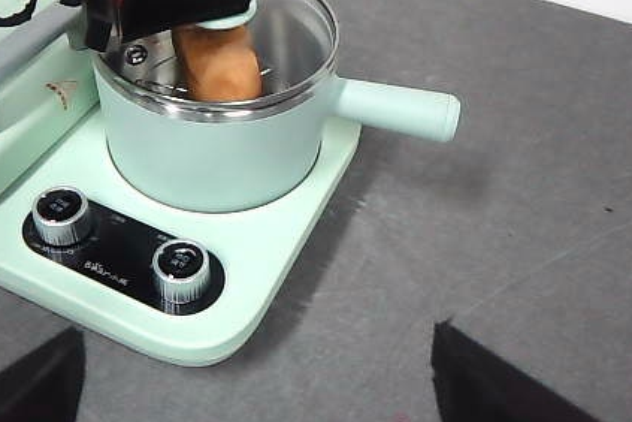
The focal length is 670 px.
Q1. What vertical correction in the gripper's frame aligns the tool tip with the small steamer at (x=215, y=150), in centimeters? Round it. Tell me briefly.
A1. Move 5 centimetres down.

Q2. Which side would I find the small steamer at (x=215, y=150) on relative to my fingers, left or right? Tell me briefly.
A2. Left!

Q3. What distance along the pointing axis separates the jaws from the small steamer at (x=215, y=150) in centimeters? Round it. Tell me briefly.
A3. Still 27 centimetres.

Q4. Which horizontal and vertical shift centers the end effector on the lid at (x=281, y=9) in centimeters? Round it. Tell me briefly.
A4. Correction is 2 centimetres to the right and 2 centimetres up.

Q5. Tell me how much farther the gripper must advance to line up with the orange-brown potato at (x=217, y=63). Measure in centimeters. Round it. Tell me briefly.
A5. Close to 32 centimetres.

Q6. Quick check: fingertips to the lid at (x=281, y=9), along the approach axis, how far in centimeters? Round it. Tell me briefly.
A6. Around 36 centimetres to go.

